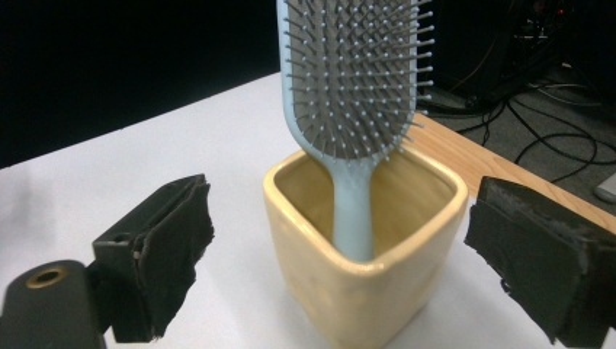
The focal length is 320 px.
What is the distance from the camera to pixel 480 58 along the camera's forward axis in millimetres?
1358

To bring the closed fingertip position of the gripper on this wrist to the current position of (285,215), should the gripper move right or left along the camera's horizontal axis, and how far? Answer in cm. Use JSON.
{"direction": "left", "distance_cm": 1.9}

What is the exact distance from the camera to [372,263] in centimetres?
12.6

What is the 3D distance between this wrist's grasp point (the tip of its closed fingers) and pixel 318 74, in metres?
0.06

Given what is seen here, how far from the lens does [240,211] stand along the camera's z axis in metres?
0.30

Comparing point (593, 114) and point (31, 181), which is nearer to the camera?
point (31, 181)

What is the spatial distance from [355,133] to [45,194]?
0.35 metres

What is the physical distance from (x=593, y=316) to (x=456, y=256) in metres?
0.20

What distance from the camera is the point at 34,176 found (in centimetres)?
35.8

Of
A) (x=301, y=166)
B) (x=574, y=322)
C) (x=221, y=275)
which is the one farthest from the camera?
(x=221, y=275)

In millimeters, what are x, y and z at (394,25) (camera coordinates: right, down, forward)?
(41, -70, 147)

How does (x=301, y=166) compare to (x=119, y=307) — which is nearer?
(x=119, y=307)

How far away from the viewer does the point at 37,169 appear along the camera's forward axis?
1.207 ft

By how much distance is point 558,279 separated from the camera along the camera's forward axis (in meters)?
0.06

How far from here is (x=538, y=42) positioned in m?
1.47

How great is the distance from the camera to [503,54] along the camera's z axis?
1292 millimetres

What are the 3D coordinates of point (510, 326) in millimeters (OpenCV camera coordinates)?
(135, 101, 207)

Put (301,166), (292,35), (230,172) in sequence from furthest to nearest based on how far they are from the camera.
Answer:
(230,172)
(301,166)
(292,35)

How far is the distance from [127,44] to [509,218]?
565 mm

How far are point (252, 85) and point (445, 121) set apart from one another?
1216 mm

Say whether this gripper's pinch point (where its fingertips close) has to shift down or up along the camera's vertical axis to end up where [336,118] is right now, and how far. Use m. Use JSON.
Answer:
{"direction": "up", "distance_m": 0.034}

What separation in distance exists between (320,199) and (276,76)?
342 millimetres

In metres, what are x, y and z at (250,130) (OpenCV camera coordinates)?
(-0.071, -0.055, 0.397)

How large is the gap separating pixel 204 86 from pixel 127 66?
0.13 metres

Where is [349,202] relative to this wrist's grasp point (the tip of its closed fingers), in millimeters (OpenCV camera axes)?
(15, 10, 65)

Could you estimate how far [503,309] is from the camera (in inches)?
8.48

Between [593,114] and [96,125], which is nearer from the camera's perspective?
[96,125]
